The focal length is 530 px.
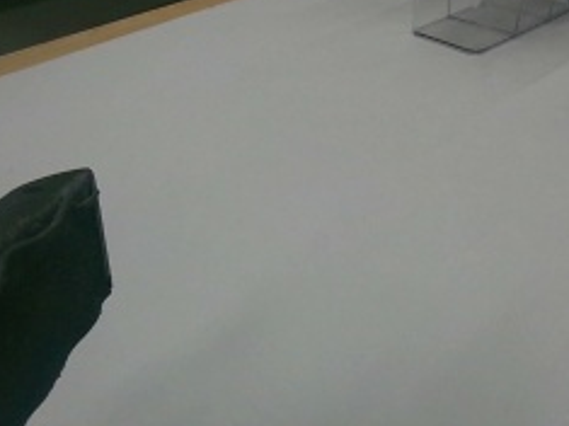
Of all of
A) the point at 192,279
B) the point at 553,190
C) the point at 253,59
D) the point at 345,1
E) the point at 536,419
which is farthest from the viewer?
the point at 345,1

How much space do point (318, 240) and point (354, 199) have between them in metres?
0.031

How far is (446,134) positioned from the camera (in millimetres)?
277

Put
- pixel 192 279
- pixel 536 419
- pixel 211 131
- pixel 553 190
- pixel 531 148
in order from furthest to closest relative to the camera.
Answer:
pixel 211 131 > pixel 531 148 > pixel 553 190 > pixel 192 279 > pixel 536 419

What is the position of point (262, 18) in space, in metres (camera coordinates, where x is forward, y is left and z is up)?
(0.429, 0.017, 0.158)

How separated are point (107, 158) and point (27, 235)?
223 mm

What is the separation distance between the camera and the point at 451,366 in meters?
0.170

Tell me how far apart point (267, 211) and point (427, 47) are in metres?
0.198

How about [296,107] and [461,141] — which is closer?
[461,141]

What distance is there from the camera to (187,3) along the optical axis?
0.469 m

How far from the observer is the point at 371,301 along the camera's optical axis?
195 millimetres

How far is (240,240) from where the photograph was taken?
0.227 metres

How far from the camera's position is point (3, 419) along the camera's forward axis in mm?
67

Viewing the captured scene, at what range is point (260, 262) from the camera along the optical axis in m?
0.216

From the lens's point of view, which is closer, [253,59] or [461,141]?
[461,141]

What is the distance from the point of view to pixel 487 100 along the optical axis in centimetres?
30.0

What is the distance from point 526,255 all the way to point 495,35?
0.671ft

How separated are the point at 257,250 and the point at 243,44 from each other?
220 millimetres

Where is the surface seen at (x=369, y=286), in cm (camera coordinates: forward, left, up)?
(20.1, -3.3, -2.8)

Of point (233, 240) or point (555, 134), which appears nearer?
point (233, 240)

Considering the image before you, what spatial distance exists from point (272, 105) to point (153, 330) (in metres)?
0.166

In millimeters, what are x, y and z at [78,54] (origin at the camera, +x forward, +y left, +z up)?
(399, 152, 118)

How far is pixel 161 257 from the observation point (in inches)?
8.79
